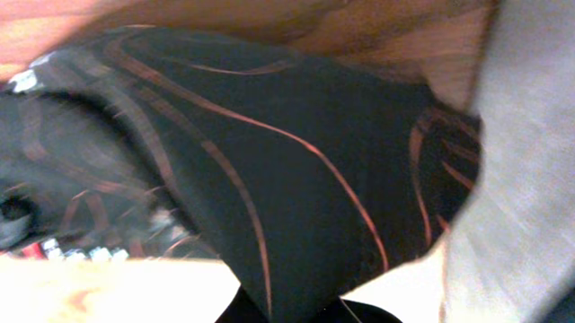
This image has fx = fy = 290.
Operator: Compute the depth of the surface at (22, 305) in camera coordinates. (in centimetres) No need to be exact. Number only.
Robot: 37
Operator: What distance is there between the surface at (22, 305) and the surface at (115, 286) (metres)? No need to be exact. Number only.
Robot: 0.19
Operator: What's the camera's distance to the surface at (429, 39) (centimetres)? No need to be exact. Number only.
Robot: 12
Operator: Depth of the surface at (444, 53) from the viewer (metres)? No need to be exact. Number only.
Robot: 0.12
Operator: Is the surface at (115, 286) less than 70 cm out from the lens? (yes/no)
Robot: Yes
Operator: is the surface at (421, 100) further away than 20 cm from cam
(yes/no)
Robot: No
